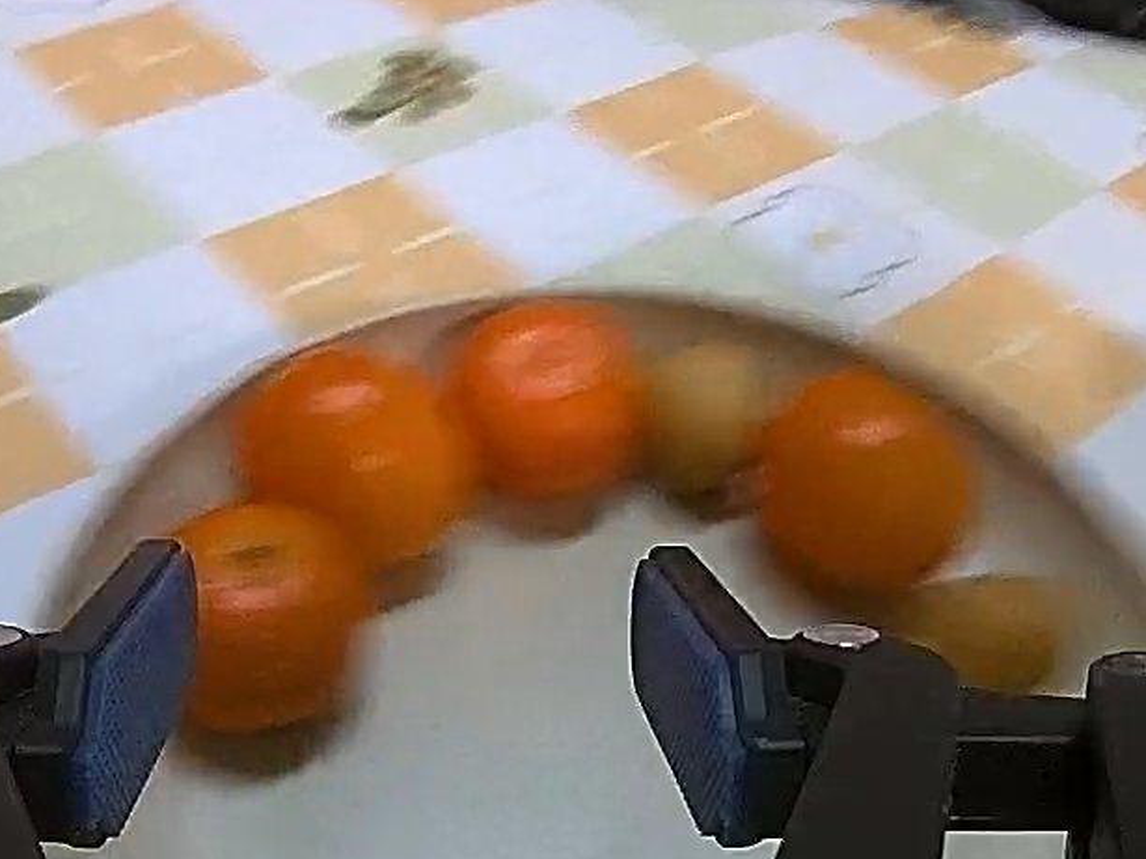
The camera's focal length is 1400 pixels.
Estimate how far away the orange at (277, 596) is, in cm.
22.8
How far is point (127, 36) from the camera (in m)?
0.404
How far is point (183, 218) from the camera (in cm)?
33.6
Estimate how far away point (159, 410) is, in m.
0.283
